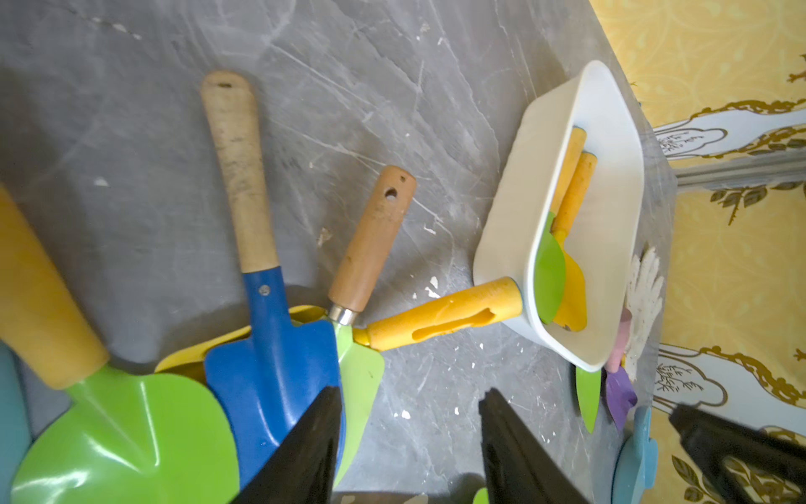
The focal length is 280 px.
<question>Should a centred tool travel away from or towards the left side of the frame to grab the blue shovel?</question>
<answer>Towards.</answer>
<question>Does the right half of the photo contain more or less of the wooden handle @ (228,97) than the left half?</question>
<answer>Less.</answer>
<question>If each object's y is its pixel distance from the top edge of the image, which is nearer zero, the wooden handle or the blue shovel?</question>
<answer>The wooden handle.</answer>
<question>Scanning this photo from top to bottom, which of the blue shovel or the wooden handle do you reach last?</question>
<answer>The blue shovel.</answer>
